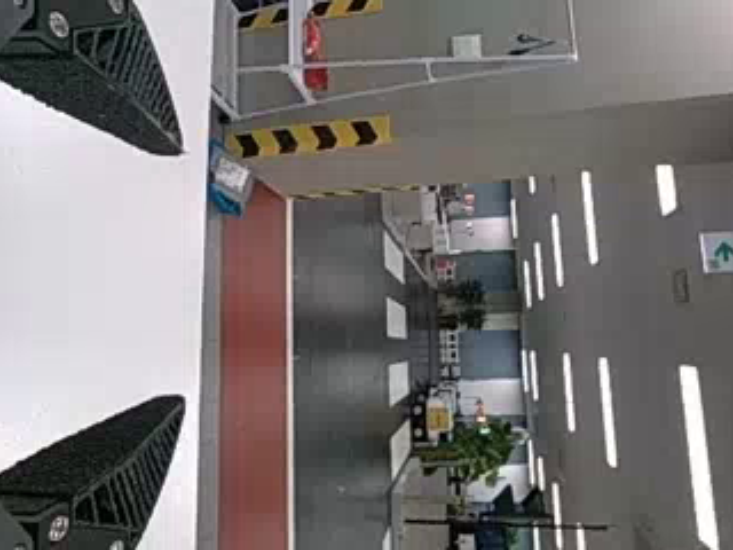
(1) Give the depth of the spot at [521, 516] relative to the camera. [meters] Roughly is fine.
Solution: 5.89 meters.
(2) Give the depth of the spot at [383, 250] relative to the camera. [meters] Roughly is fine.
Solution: 6.75 meters.
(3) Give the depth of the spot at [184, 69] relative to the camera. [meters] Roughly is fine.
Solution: 0.59 meters.
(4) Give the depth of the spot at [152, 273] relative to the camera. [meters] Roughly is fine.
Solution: 0.51 meters.
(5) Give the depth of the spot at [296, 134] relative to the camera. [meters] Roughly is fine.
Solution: 2.30 meters.
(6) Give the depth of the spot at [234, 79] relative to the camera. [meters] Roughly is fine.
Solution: 2.36 meters.
